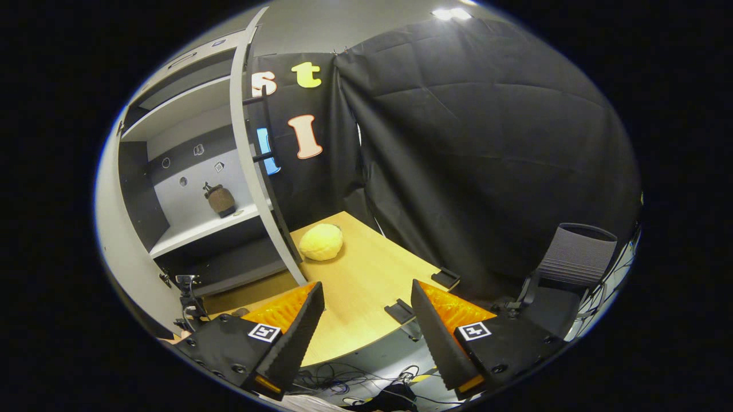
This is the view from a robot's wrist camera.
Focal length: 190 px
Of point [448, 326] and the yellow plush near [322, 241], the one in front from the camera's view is point [448, 326].
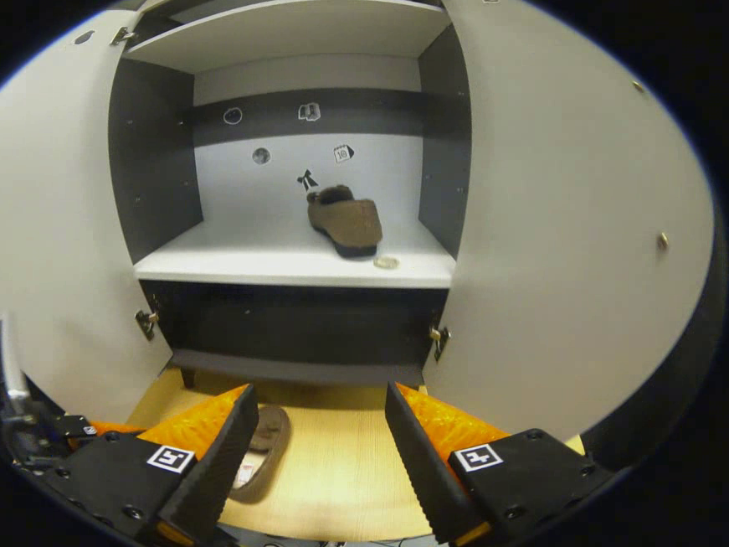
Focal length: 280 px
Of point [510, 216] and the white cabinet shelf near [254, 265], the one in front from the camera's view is point [510, 216].
